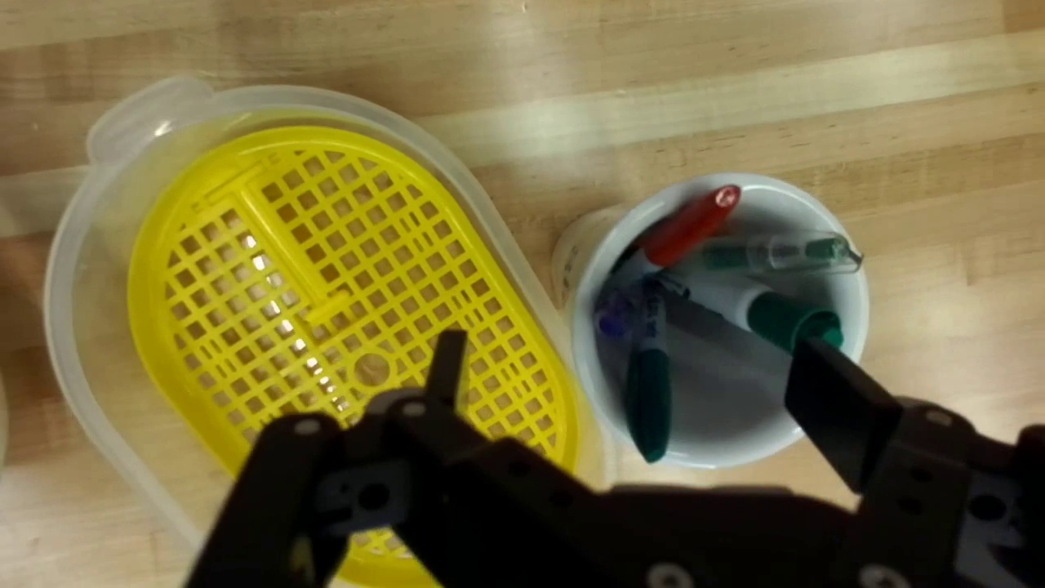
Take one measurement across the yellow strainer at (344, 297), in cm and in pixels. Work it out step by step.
Real span ≈ 17.5 cm
Edge pixels: (129, 299), (518, 297)
Span in the image = sqrt((518 - 129)^2 + (299 - 297)^2) = 389 px
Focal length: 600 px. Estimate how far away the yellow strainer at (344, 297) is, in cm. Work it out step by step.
Depth = focal length * real span / span in the image = 600 * 17.5 / 389 = 27.0 cm
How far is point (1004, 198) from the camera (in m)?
0.32
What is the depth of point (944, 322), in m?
0.34
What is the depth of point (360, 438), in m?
0.11
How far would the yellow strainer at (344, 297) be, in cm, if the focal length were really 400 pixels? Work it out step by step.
Depth = focal length * real span / span in the image = 400 * 17.5 / 389 = 18.0 cm
